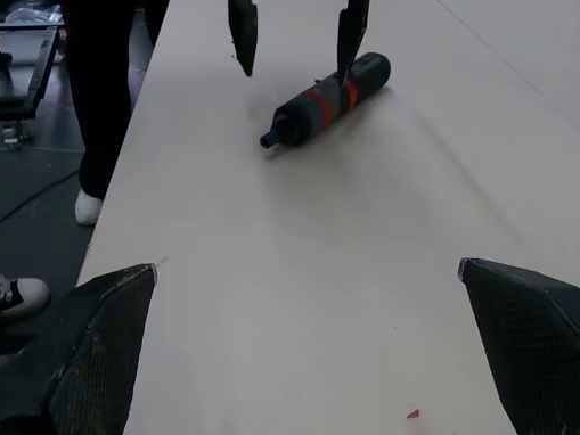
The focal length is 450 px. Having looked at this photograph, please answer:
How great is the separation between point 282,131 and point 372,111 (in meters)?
0.107

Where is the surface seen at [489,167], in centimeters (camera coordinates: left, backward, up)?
(-14.7, -34.2, 3.6)

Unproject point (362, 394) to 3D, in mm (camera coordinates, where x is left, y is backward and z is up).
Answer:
(-32, -197, -79)

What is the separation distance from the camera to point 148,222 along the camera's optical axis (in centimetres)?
27.5

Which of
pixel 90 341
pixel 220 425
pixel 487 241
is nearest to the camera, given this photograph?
pixel 90 341

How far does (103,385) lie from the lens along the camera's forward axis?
69 millimetres

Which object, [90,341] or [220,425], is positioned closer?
[90,341]

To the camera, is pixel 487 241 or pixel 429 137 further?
pixel 429 137

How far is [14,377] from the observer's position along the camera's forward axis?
0.057 meters

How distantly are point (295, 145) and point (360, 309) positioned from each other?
155 millimetres

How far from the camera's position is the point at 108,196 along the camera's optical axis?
11.49 inches

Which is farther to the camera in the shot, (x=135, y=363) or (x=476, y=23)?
(x=476, y=23)

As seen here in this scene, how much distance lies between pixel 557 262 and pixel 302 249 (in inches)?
5.91

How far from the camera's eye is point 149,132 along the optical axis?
0.353 metres

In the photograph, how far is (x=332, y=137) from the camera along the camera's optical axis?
0.362m

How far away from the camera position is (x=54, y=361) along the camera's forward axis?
5.9cm

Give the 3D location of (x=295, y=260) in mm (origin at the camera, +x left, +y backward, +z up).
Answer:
(-3, -257, -25)

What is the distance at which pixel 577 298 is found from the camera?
0.247 ft

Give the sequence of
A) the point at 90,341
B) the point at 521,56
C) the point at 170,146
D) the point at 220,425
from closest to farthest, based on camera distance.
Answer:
the point at 90,341
the point at 220,425
the point at 170,146
the point at 521,56

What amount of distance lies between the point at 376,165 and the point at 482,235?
9.0 cm

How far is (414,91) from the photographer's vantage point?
0.433m

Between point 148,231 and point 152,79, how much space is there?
0.709 feet

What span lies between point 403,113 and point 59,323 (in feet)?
1.226
